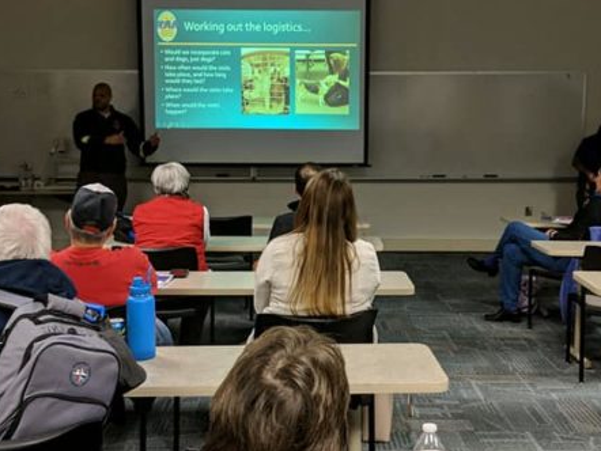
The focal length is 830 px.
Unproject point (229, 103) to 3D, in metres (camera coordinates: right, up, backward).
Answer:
(-0.78, 1.33, -9.12)

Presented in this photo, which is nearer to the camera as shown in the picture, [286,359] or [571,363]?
[286,359]

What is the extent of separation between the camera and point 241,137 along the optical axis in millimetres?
9218

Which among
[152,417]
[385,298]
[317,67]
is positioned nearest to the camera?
[152,417]

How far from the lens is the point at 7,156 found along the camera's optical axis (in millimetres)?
9356

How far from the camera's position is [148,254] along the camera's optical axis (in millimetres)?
4621

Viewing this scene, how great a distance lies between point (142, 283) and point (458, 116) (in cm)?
720

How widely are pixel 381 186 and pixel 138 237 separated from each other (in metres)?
4.94

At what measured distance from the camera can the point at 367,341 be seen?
10.8 feet

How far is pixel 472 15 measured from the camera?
9388 millimetres

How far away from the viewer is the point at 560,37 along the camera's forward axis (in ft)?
30.8

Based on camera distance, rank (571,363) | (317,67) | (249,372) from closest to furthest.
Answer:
1. (249,372)
2. (571,363)
3. (317,67)

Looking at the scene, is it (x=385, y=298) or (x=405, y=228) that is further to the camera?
(x=405, y=228)

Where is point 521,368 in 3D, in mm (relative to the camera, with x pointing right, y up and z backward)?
(1373, -892, -5153)

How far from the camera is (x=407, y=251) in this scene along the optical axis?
31.5 feet

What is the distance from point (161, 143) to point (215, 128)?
624mm

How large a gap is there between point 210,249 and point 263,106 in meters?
4.01

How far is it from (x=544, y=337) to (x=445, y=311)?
3.21ft

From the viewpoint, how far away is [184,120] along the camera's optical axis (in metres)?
9.16

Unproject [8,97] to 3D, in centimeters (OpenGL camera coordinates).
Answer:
(-328, 145, -935)

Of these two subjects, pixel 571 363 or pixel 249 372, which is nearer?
pixel 249 372

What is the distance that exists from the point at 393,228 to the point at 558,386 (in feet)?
16.1

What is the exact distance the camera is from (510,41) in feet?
30.9
